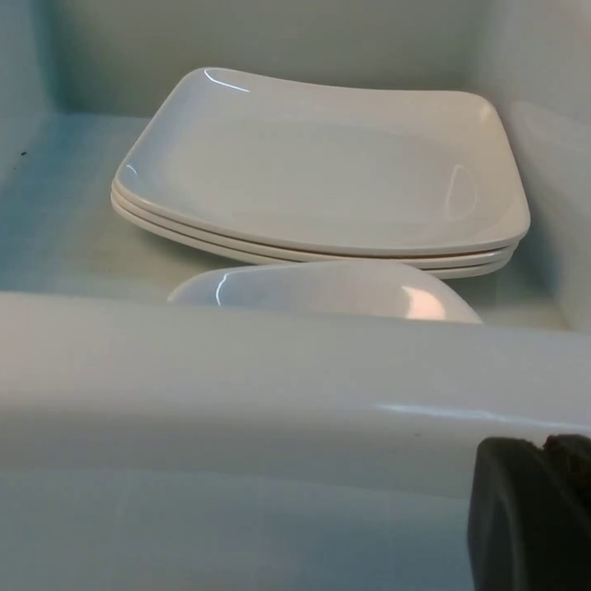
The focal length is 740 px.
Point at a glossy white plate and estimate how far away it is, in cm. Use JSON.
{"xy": [290, 165], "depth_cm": 47.0}
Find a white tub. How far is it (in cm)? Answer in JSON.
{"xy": [5, 436], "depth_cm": 13.0}
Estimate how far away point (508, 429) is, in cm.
12.4
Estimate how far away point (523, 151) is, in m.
0.466
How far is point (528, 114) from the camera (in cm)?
46.4
